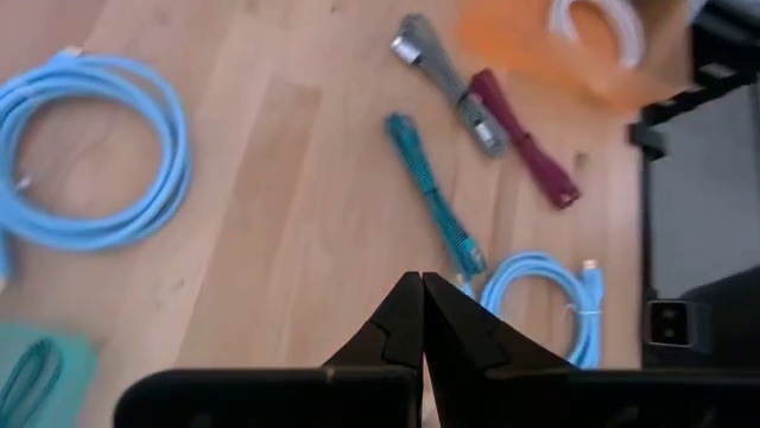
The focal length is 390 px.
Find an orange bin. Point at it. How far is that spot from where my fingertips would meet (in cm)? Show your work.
Where the fingertips would meet: at (418, 285), depth ≈ 11.0 cm
Orange bin: at (505, 35), depth ≈ 39.2 cm
Ahead = object depth − fingertip depth = 39.2 − 11.0 = 28.2 cm
Right of the fingertips ≈ 11.5 cm
Down from the fingertips ≈ -20.6 cm
Distance = √(ahead² + right² + down²) = √(28.2² + 11.5² + (-20.6)²) = 36.8 cm
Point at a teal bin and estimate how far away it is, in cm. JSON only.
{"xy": [49, 360], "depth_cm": 25.1}
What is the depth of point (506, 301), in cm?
36.0
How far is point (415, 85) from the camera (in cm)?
39.0
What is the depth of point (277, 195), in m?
0.323
